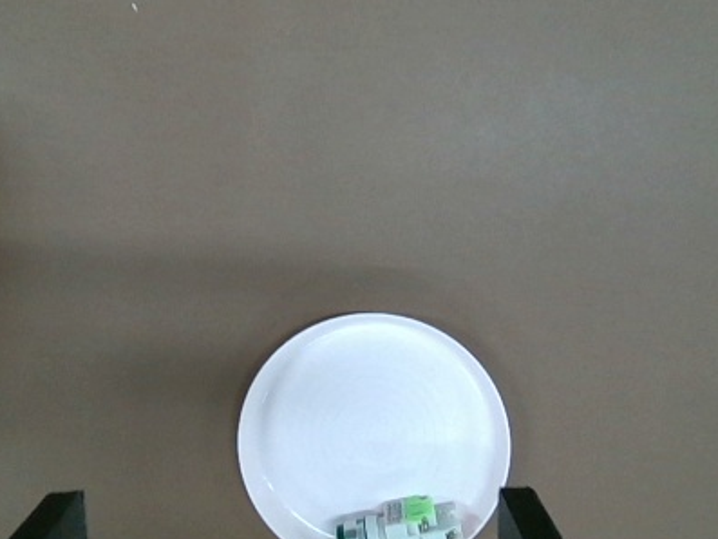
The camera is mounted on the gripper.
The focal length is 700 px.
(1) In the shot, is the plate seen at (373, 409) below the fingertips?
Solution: no
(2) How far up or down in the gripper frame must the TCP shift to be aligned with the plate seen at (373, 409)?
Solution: 8.8 cm down
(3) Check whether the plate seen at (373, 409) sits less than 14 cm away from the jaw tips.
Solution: no
